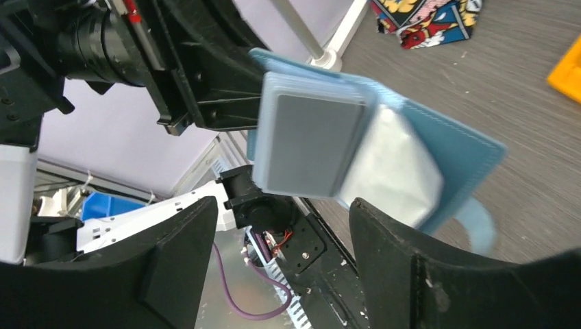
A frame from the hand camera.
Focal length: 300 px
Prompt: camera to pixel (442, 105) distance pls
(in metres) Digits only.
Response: 0.437

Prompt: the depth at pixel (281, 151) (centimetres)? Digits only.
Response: 19.5

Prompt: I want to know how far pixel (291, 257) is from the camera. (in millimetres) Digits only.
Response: 489

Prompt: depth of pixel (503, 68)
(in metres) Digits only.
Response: 0.405

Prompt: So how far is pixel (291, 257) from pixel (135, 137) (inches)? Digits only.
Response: 16.6

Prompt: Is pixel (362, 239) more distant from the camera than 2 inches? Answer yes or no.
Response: yes

